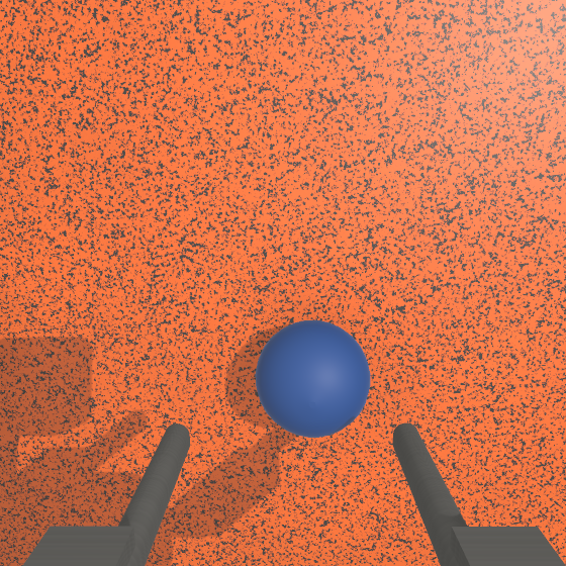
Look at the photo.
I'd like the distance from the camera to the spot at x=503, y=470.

20.2 centimeters

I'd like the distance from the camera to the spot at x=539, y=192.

17.5 centimeters

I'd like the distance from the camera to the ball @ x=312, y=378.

15.1 centimeters

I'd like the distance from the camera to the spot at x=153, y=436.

21.1 centimeters

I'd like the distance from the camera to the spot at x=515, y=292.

18.4 centimeters

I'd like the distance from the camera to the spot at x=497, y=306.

18.6 centimeters

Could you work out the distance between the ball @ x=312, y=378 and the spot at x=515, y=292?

10.0 centimeters

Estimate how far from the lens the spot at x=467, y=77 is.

16.8 centimeters

